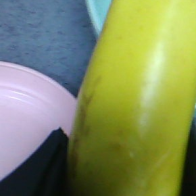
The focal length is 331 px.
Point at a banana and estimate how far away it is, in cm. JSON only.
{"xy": [150, 99], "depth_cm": 9.5}
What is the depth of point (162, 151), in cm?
9.6
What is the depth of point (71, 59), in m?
0.297
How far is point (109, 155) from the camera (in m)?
0.094
